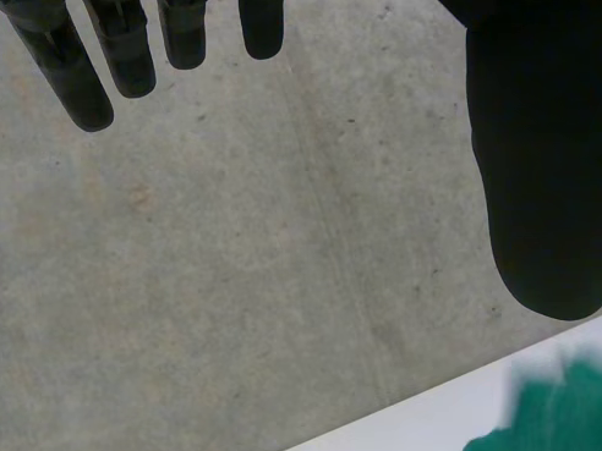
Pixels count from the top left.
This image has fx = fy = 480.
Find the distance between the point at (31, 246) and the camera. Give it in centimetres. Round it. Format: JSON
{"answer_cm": 61}
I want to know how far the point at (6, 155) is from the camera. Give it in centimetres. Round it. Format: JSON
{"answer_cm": 61}
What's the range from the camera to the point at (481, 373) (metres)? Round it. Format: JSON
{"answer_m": 0.74}
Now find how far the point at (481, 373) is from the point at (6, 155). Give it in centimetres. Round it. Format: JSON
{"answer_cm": 74}
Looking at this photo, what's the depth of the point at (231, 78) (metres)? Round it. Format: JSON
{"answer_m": 0.68}
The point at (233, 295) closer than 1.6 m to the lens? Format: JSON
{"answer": true}
